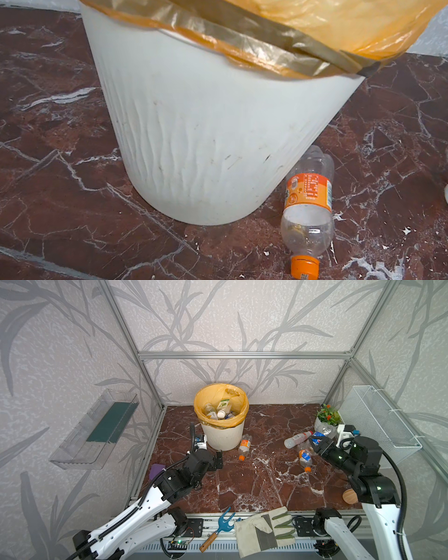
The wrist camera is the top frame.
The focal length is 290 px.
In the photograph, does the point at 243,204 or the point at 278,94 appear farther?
the point at 243,204

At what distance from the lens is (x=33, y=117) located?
1.290 ft

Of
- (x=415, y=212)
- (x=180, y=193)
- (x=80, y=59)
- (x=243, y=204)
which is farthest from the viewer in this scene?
(x=80, y=59)

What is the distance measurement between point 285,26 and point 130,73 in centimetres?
10.3

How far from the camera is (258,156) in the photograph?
0.230 m

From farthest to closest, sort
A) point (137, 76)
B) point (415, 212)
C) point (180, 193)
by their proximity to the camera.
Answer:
point (415, 212) → point (180, 193) → point (137, 76)

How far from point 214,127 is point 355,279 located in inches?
11.25

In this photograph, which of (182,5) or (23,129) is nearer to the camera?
(182,5)

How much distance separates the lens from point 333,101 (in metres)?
0.203

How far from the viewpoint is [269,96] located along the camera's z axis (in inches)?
6.83

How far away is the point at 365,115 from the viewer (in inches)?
20.90

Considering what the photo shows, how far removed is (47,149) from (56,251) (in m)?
0.130

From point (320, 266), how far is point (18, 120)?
16.92 inches

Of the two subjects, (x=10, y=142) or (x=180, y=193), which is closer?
(x=180, y=193)

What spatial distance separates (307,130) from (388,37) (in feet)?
0.269

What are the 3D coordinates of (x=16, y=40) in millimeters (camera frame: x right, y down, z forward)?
(-320, -140, 468)

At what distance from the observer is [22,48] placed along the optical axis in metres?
0.462

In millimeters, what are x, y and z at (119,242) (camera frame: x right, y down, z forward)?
(-119, 111, 318)

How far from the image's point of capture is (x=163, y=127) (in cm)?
21.5

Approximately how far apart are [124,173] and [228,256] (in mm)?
165

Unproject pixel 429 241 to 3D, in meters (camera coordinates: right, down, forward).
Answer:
(0.295, 0.139, 0.403)

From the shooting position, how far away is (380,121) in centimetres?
53.3

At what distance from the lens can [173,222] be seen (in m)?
0.344
